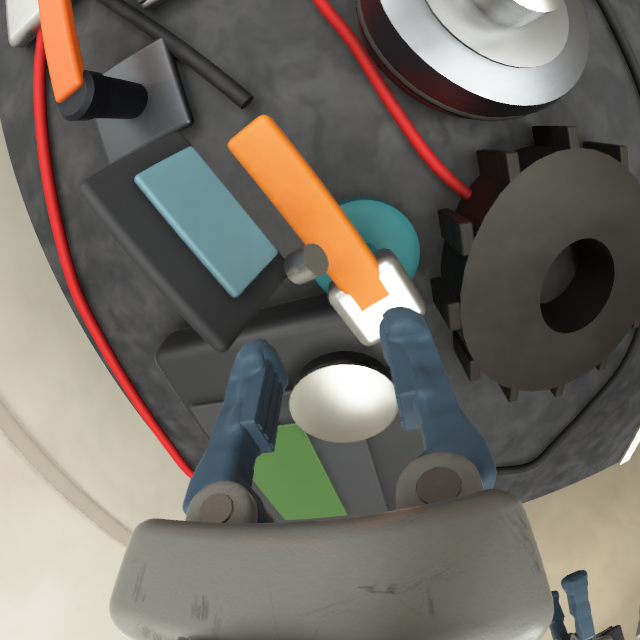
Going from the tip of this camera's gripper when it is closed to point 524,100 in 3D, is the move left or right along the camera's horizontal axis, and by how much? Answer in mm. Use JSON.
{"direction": "right", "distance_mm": 140}

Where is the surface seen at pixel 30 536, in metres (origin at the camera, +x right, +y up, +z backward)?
(-0.671, -0.502, -0.421)

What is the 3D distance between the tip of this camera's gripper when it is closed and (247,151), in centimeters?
11.3

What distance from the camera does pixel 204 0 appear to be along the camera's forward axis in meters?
0.183

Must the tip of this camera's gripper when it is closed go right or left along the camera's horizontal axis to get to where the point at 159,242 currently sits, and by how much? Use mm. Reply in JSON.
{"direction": "left", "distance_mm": 64}

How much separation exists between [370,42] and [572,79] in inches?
6.30

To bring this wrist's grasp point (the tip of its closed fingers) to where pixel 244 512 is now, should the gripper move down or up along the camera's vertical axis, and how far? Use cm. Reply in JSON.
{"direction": "down", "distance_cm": 3.2}

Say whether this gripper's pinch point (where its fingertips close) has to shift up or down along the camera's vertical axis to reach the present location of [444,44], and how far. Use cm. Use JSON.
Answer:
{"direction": "up", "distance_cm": 19.1}

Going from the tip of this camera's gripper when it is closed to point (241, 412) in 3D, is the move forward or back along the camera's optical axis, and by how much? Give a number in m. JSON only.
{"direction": "back", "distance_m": 0.028}

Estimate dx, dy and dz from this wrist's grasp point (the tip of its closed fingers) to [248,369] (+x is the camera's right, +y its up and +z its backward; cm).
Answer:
(-2.9, -0.6, 1.2)

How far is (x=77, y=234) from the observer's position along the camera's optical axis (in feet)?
0.981

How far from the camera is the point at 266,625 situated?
0.030m

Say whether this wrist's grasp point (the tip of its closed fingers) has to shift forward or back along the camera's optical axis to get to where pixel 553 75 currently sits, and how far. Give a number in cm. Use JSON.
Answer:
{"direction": "forward", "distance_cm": 2.4}

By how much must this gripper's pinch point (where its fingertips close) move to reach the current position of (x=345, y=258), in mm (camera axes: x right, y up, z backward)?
(10, 46, -59)

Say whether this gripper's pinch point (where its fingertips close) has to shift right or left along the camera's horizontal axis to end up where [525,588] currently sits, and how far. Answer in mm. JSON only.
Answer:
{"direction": "right", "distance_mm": 21}

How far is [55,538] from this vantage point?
0.486 metres

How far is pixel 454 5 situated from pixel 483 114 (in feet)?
0.296

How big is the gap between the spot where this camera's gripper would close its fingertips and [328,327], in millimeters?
161

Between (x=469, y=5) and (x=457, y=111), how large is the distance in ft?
0.298

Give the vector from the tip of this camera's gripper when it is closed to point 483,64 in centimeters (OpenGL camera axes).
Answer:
(10.5, 18.2, -3.0)
